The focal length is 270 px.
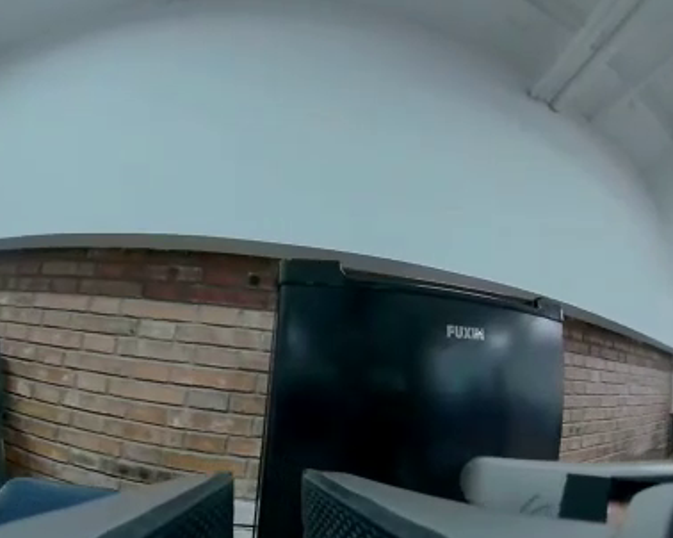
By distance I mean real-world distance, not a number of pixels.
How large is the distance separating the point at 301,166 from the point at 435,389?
27.19 inches

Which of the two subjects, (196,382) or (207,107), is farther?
(207,107)

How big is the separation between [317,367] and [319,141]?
76.4cm

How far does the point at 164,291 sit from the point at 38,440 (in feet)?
2.128

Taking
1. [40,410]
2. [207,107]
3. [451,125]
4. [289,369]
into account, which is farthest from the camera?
[451,125]

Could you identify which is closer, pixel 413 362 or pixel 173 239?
pixel 413 362

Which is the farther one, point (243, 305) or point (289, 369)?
point (243, 305)

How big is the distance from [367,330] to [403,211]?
603 mm

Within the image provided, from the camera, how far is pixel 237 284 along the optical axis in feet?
2.425

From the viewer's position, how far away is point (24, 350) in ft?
1.517

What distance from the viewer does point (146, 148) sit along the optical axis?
2.277 ft

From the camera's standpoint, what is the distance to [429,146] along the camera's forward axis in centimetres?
96.2

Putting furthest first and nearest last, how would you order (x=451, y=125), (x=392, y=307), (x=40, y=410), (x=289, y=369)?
(x=451, y=125) > (x=40, y=410) > (x=392, y=307) > (x=289, y=369)

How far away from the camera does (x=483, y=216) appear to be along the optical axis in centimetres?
90.9

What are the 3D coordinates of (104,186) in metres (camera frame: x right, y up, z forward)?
(-0.649, 0.289, 0.615)

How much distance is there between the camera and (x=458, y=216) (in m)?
0.872

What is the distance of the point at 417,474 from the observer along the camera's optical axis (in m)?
0.239

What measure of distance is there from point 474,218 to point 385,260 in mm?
381

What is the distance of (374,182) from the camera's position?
0.826 meters

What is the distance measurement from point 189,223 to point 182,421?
1.754 ft

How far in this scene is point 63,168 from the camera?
1.984ft

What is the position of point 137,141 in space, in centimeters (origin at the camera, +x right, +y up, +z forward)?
(-58.5, 44.3, 69.8)

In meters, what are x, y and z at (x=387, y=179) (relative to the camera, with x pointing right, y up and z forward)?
(0.156, 0.271, 0.845)
